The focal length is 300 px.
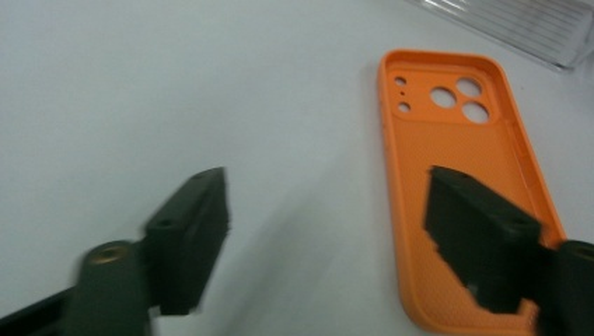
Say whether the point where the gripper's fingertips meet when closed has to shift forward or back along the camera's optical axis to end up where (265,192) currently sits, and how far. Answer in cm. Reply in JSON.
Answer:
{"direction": "forward", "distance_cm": 3.2}

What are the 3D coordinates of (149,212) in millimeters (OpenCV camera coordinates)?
(-66, 20, 136)

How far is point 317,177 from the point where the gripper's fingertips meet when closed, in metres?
0.038

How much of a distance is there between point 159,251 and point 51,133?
0.441 feet

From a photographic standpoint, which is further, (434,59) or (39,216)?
(434,59)

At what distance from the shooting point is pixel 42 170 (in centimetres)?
14.2

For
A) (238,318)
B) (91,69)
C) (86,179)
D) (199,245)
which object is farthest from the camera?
(91,69)

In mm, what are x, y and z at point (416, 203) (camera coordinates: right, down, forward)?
(59, 18, 147)

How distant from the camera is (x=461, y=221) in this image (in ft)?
0.261

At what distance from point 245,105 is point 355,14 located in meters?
0.115

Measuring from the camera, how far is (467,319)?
0.122 meters

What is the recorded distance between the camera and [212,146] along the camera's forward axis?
155 mm

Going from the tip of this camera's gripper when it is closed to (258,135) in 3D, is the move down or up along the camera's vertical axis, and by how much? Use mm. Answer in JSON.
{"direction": "up", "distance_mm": 24}

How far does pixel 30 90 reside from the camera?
0.542 ft

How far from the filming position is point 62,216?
0.434 feet

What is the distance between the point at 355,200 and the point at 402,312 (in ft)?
0.167

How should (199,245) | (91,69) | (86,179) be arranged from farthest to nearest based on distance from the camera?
(91,69), (86,179), (199,245)

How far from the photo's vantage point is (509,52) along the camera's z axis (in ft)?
0.682

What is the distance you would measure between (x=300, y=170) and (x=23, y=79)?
0.540ft

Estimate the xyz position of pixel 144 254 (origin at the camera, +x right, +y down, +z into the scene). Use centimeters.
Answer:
(-3.2, 1.8, 6.4)

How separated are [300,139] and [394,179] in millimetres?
52

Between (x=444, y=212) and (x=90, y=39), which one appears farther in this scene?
(x=90, y=39)

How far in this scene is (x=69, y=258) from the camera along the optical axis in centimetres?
12.4

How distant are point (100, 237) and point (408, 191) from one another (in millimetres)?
142

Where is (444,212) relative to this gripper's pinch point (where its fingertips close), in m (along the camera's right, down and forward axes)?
(0.032, 0.006, -0.025)

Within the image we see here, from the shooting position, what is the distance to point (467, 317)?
12.3cm
